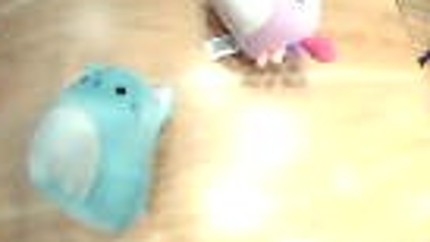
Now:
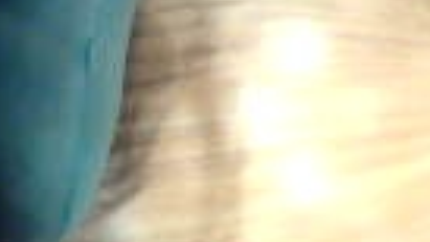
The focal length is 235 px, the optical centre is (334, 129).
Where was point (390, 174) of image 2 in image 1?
[298, 196]
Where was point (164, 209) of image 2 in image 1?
[176, 222]
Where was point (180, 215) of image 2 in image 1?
[184, 225]
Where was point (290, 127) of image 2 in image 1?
[234, 175]
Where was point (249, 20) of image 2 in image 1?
[208, 129]
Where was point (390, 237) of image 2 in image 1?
[312, 238]
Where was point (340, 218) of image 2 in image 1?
[272, 224]
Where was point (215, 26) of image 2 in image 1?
[194, 134]
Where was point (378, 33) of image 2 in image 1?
[273, 122]
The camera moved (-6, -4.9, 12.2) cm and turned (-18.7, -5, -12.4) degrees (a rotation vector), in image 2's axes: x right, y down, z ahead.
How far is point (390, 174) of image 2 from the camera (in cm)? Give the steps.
Match in image 1: (298, 196)
Lens distortion: small
Without the rotation = (298, 196) rotated by (18.7, 5, 12.4) degrees = (315, 111)
Shift in x = 315 - 390 = -75 px
Pixels from centre = 315 - 334 = -19 px
Depth = (focal length * move right - pixels from centre * move ahead) / shift = (235 * (-6) - (-19) * 12.2) / (-75) = (-1410 - (-231.8)) / (-75) = -1178.2 / (-75) = 15.7 cm
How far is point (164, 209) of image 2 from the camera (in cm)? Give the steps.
Match in image 1: (176, 222)
Lens distortion: too large to triangulate
Depth ≈ 9.5 cm
